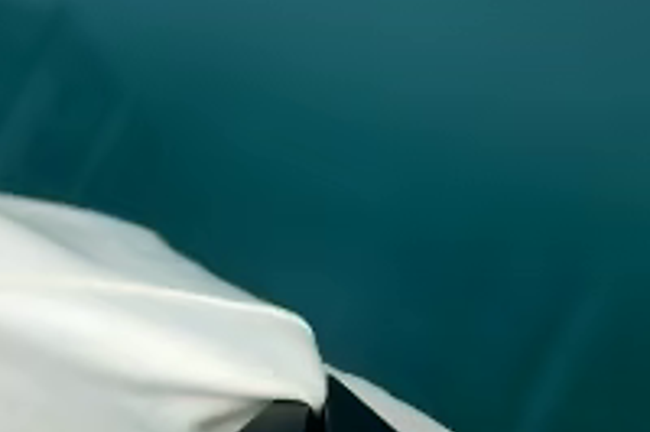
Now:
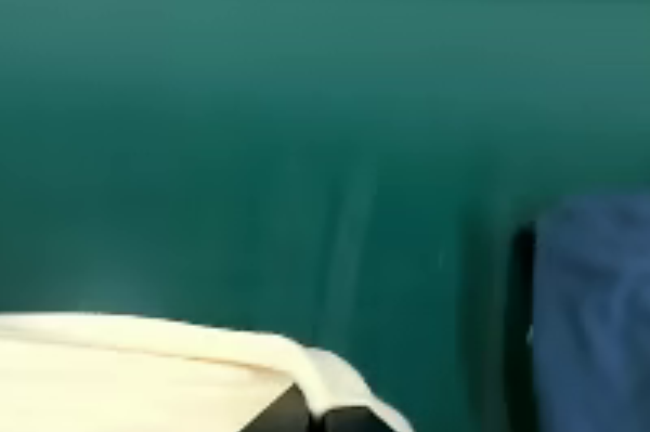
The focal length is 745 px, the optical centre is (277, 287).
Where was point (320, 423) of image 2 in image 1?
on the gripper
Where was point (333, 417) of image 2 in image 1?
on the gripper
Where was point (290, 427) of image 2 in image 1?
on the gripper
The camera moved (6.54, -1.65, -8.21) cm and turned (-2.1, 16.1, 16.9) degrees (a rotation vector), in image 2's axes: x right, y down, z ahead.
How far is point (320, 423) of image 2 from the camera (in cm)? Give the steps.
Same point in image 1: it moves with the camera, so can't triangulate
Depth ≈ 14.5 cm
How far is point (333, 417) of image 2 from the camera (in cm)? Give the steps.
Same point in image 1: it moves with the camera, so can't triangulate
Depth ≈ 14.0 cm
